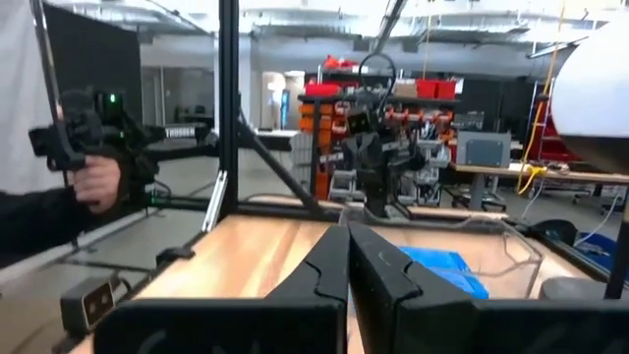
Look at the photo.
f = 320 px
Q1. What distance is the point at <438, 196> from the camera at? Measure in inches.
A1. I'd say 89.5 inches.

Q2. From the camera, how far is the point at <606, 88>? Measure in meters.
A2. It's about 0.347 meters away.

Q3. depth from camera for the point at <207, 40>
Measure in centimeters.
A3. About 457.0 centimeters.

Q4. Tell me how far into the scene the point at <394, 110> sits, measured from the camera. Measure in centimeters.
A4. 233.1 centimeters, roughly.

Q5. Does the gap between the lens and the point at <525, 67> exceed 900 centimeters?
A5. no

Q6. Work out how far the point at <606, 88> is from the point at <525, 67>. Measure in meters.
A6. It's about 4.995 meters.

